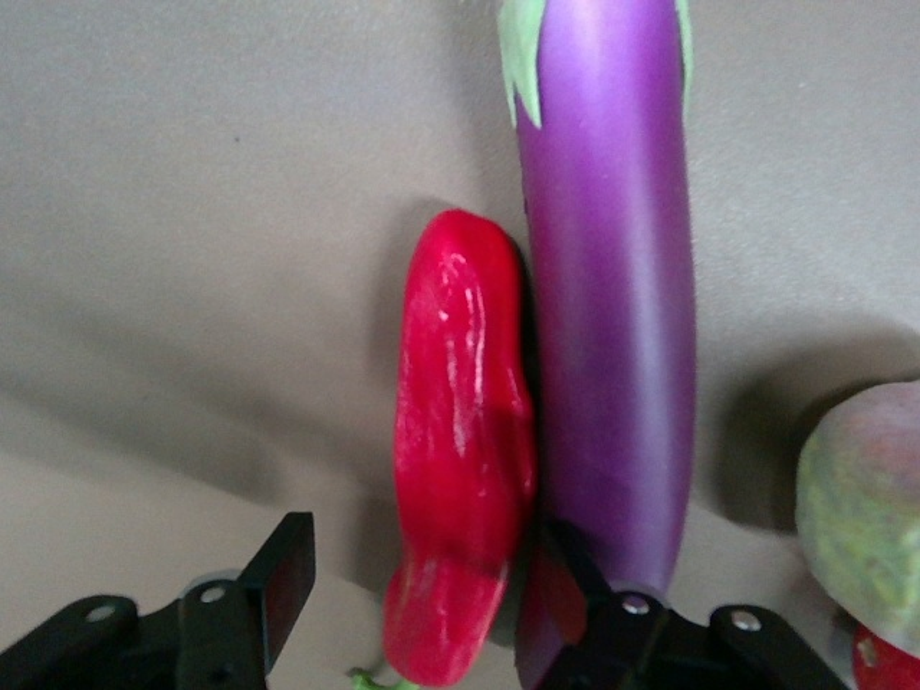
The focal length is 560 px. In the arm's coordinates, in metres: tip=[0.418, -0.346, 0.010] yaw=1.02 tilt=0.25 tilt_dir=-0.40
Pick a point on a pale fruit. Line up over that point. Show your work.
Pale fruit: at (863, 518)
Going straight down, the gripper lands at: (429, 561)
Offset right in the image ≈ 0.112 m
Offset up in the image ≈ 0.024 m
Image right, in the arm's axes = (cos(yaw), sin(yaw)) = (cos(1.02), sin(1.02)) = (0.523, 0.852)
Image up, in the arm's axes = (-sin(yaw), cos(yaw)) = (-0.852, 0.523)
Move = offset right × image right + offset up × image up = 0.112 × (0.523, 0.852) + 0.024 × (-0.852, 0.523) = (0.038, 0.108) m
Goal = tip + move = (0.418, -0.346) + (0.038, 0.108) = (0.456, -0.238) m
Distance to move = √(0.038² + 0.108²) = 0.114 m
Lined up before moving (within 0.02 m)? 0.114 ≥ 0.02, so no
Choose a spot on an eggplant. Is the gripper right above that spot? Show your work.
Eggplant: at (610, 288)
Going straight down, the gripper lands at: (429, 561)
Offset right in the image ≈ 0.042 m
Offset up in the image ≈ 0.086 m
Image right, in the arm's axes = (cos(yaw), sin(yaw)) = (cos(1.02), sin(1.02)) = (0.523, 0.852)
Image up, in the arm's axes = (-sin(yaw), cos(yaw)) = (-0.852, 0.523)
Move = offset right × image right + offset up × image up = 0.042 × (0.523, 0.852) + 0.086 × (-0.852, 0.523) = (-0.051, 0.081) m
Goal = tip + move = (0.418, -0.346) + (-0.051, 0.081) = (0.367, -0.265) m
Distance to move = √((-0.051)² + 0.081²) = 0.096 m
Lined up (within 0.02 m)? 0.096 ≥ 0.02, so no
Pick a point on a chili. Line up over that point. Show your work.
Chili: at (460, 430)
Going straight down, the gripper lands at: (429, 561)
Offset right in the image ≈ 0.010 m
Offset up in the image ≈ 0.052 m
Image right, in the arm's axes = (cos(yaw), sin(yaw)) = (cos(1.02), sin(1.02)) = (0.523, 0.852)
Image up, in the arm's axes = (-sin(yaw), cos(yaw)) = (-0.852, 0.523)
Move = offset right × image right + offset up × image up = 0.010 × (0.523, 0.852) + 0.052 × (-0.852, 0.523) = (-0.039, 0.036) m
Goal = tip + move = (0.418, -0.346) + (-0.039, 0.036) = (0.379, -0.310) m
Distance to move = √((-0.039)² + 0.036²) = 0.053 m
Lined up before moving (within 0.02 m)? 0.053 ≥ 0.02, so no
